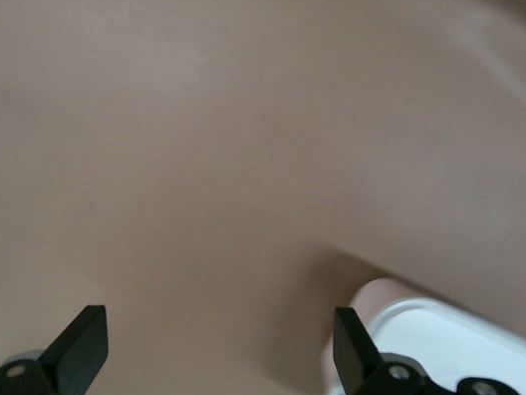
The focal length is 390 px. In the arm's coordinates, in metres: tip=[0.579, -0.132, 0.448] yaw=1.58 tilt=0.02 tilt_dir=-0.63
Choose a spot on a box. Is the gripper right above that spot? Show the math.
Box: at (439, 336)
Going straight down, the gripper lands at: (242, 190)
Error right in the image ≈ 0.246 m
Error up in the image ≈ -0.169 m
Image right, in the arm's axes = (cos(yaw), sin(yaw)) = (cos(1.58), sin(1.58)) = (-0.009, 1.000)
Image up, in the arm's axes = (-sin(yaw), cos(yaw)) = (-1.000, -0.009)
Move = error right × image right + error up × image up = 0.246 × (-0.009, 1.000) + (-0.169) × (-1.000, -0.009) = (0.167, 0.248) m
New position = tip + move = (0.579, -0.132) + (0.167, 0.248) = (0.746, 0.116) m
Distance to move = √(0.167² + 0.248²) = 0.299 m
Lined up (within 0.02 m)? 0.299 ≥ 0.02, so no
